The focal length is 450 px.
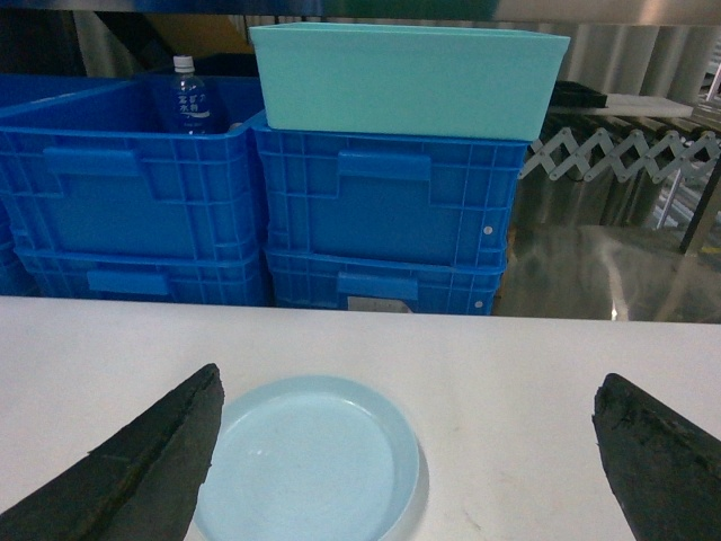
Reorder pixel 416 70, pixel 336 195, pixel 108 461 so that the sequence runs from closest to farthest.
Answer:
pixel 108 461 → pixel 416 70 → pixel 336 195

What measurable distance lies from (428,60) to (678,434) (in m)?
0.442

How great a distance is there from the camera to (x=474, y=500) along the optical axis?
34.5cm

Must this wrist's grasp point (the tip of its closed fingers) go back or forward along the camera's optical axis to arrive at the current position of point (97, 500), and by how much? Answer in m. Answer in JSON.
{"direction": "back", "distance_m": 0.039}

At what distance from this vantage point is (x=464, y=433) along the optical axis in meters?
0.400

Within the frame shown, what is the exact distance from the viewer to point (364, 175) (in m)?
0.507

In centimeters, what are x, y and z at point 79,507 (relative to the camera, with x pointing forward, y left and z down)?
(6.1, 3.9, 3.1)

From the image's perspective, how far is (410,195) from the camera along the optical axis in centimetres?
52.7

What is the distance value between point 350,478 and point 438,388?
13.5 centimetres

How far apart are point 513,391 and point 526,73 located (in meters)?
0.318

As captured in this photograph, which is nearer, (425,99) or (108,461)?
(108,461)

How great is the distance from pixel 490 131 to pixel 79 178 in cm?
46.3

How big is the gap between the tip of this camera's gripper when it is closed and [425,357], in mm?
399

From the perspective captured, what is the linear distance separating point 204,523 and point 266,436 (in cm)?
8.4

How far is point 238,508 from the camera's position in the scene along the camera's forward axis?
334 millimetres

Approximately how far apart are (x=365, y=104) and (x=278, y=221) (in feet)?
0.592

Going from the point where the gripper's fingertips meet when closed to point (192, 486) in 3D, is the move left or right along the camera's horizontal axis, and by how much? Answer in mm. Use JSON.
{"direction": "left", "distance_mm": 43}

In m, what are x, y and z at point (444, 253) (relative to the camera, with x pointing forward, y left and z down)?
(0.562, -0.096, -0.034)

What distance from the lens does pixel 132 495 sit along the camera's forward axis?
0.067m

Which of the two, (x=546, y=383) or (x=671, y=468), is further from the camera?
(x=546, y=383)

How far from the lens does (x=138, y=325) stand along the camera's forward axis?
0.525 m

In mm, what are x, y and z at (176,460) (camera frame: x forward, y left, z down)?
(79, 34, 32)

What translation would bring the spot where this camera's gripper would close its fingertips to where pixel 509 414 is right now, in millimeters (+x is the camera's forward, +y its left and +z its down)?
(322, -125, 103)

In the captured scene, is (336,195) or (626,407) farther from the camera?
(336,195)

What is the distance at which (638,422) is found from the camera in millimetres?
85

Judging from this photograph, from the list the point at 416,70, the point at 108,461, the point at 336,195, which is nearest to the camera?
the point at 108,461

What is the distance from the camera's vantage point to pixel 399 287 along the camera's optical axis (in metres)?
0.574
